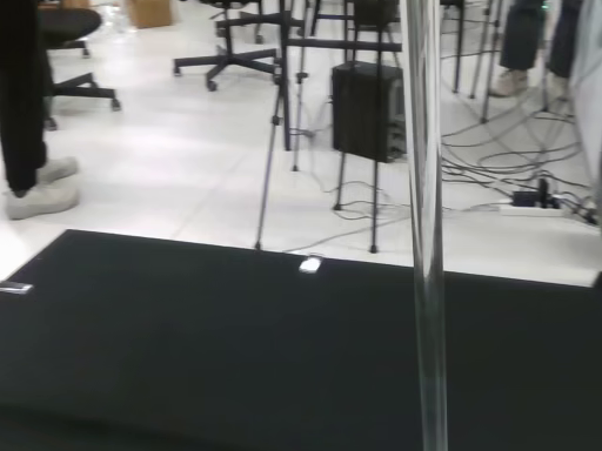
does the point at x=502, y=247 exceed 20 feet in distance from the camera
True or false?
false

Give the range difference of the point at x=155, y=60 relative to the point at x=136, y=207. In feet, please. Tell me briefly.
It's 5.7 feet deeper.

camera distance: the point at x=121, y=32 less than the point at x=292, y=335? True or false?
false

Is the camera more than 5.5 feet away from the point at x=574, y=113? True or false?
true

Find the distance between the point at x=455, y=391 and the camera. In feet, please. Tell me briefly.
The point at x=455, y=391 sits about 2.2 feet away.

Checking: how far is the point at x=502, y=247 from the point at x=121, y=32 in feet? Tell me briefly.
Roughly 11.7 feet.

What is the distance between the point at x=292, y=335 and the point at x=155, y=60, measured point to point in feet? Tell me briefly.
12.9 feet or so.

